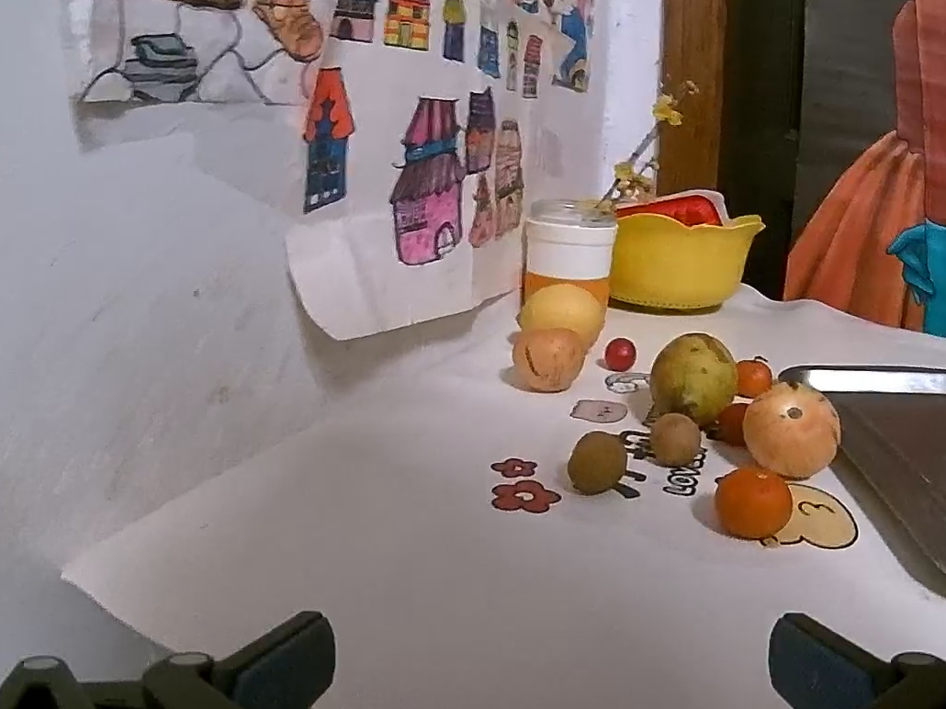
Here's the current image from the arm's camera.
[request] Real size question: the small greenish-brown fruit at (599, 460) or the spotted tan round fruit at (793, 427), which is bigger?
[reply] spotted tan round fruit
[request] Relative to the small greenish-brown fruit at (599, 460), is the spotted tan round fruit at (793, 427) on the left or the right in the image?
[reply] right
